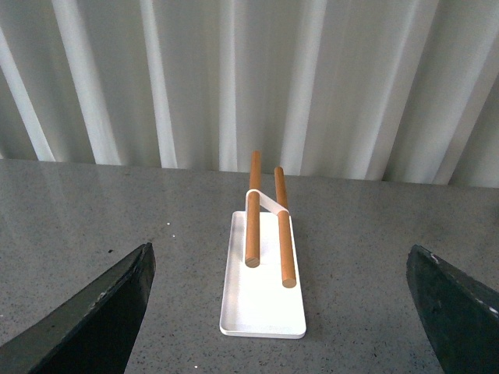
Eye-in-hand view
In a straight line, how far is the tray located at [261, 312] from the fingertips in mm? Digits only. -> 330
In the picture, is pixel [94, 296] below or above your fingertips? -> below
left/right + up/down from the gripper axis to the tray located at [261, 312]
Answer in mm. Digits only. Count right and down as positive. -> 8, 268
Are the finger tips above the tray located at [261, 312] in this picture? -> yes
